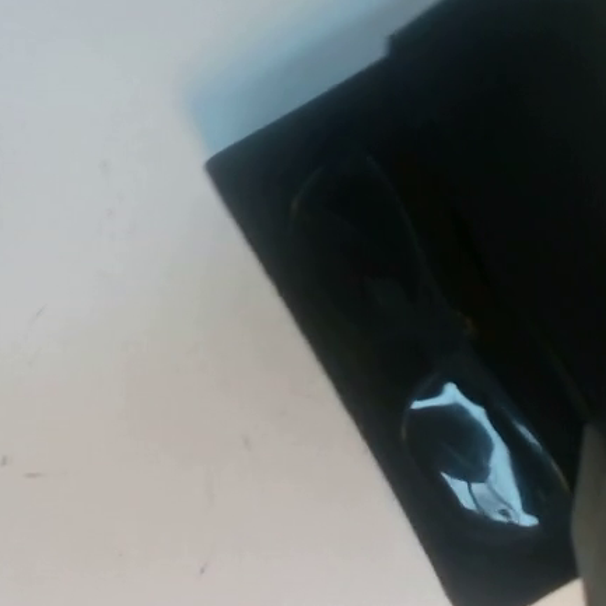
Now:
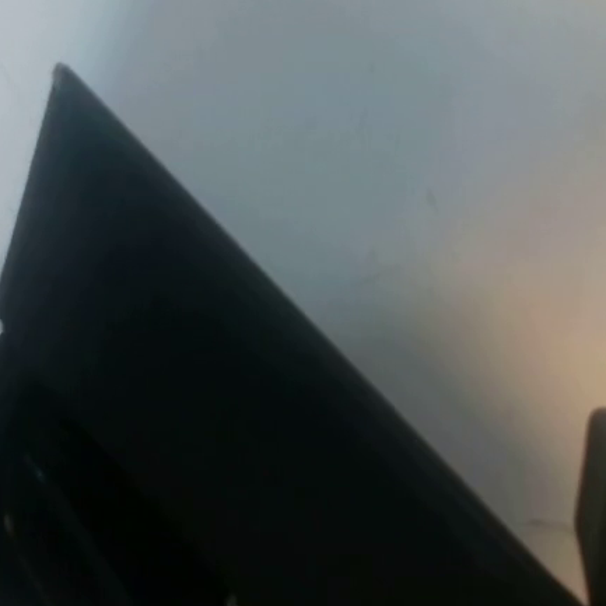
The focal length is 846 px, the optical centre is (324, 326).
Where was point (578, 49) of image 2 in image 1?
out of view
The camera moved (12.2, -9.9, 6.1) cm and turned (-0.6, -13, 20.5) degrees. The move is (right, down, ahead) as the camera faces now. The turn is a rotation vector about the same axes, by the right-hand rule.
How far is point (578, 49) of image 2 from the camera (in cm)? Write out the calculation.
Same point in image 1: out of view, so can't triangulate
Depth by eye ~ 17.6 cm
